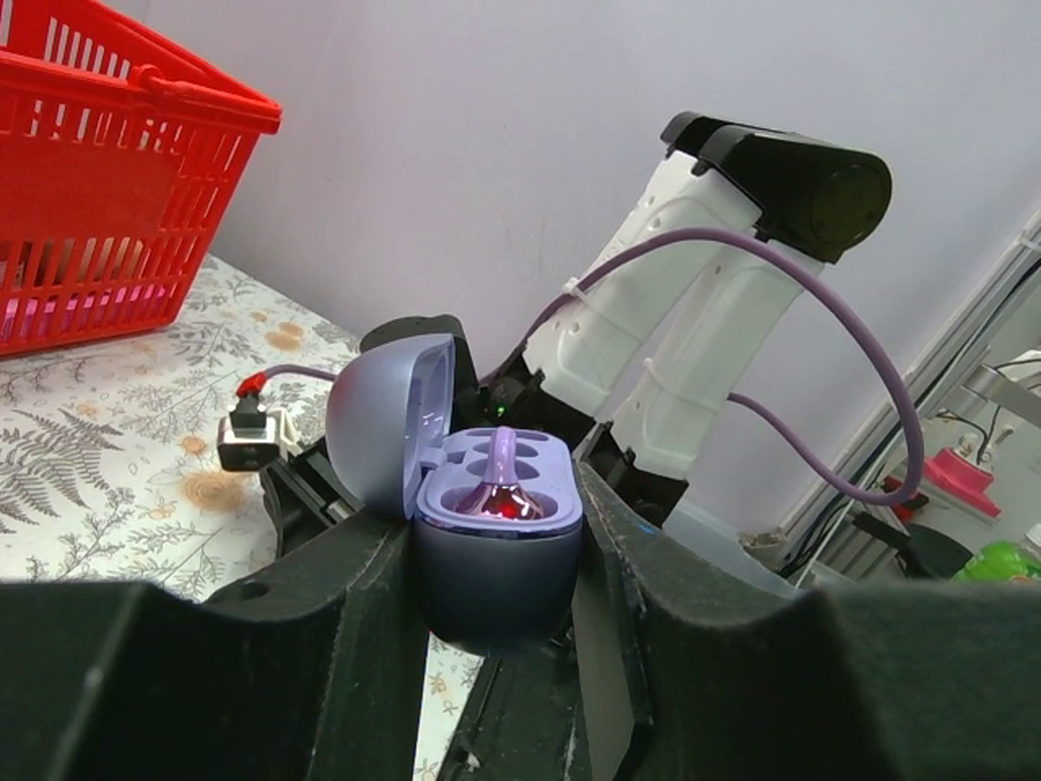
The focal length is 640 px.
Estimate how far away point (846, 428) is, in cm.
76.5
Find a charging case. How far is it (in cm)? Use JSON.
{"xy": [496, 576], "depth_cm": 10.0}
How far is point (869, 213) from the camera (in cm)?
40.2
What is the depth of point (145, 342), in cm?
59.9
